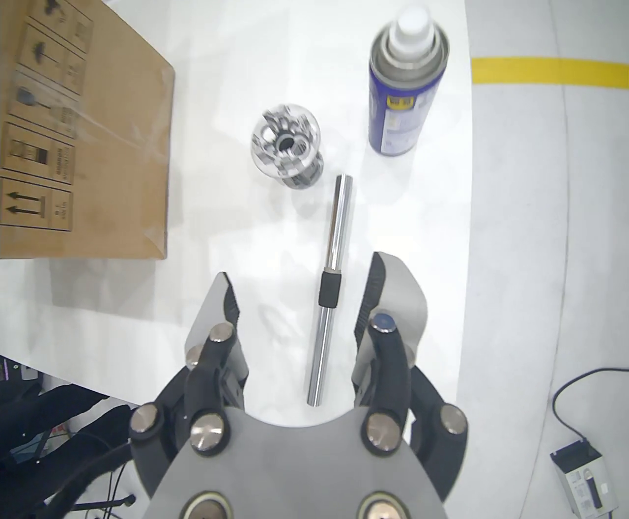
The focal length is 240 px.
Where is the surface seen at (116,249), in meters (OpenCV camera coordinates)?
(-0.185, -0.014, 0.231)

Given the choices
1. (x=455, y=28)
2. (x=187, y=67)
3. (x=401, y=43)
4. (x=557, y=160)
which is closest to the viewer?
(x=401, y=43)

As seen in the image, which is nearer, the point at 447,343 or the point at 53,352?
the point at 447,343

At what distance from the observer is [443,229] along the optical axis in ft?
0.697

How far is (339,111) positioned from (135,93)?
211mm

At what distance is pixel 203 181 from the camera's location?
0.275m

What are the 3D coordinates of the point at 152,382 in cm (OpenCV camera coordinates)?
(-19.7, 15.3, 30.7)

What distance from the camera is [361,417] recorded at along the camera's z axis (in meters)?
0.061

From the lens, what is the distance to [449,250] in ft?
0.695

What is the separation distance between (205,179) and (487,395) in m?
0.957

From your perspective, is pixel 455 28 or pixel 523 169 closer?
pixel 455 28

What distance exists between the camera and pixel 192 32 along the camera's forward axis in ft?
0.891

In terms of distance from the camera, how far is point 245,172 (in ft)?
0.855

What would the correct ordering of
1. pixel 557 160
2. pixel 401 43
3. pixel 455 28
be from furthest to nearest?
pixel 557 160 → pixel 455 28 → pixel 401 43

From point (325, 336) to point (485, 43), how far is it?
113.5 centimetres

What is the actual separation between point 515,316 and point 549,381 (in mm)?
220

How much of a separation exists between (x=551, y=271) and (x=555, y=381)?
331 mm

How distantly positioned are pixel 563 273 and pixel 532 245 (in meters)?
0.122

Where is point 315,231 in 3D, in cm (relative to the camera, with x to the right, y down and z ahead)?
(0.9, -3.1, 24.3)

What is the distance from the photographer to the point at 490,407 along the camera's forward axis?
71.2 centimetres

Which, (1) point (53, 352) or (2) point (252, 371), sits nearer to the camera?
(2) point (252, 371)

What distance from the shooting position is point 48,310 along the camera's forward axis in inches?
14.23

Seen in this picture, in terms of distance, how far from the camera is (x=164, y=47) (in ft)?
0.930
